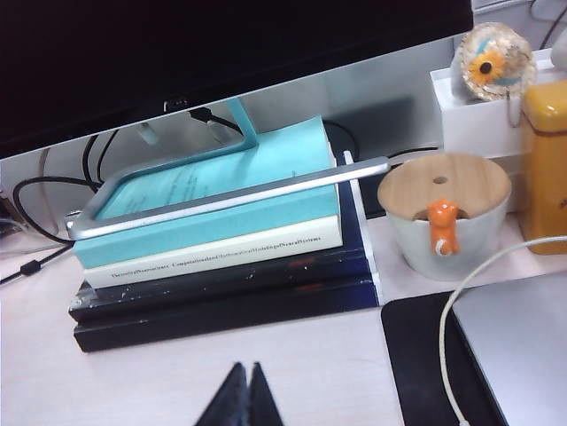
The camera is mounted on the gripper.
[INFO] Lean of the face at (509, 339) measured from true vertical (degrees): 88
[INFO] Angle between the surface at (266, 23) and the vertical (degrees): 3
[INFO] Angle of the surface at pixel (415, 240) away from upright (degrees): 12
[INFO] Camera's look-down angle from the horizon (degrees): 31
